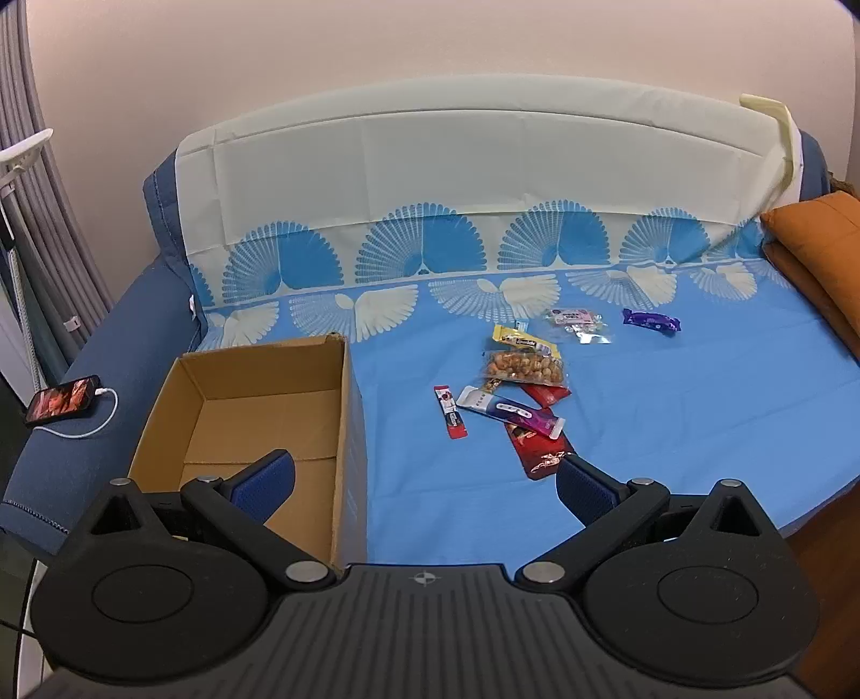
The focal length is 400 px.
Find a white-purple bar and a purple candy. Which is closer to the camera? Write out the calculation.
White-purple bar: pixel (511, 413), depth ≈ 56.7 cm
Purple candy: pixel (651, 321), depth ≈ 67.8 cm
Comparison: 56.7 < 67.8
Closer to the camera: white-purple bar
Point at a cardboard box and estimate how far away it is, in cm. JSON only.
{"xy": [253, 425], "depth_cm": 56.9}
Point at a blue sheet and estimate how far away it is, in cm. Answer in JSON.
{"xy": [672, 430], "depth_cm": 51.5}
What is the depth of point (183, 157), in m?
0.649
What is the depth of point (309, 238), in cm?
77.1
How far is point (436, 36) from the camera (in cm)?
66.9
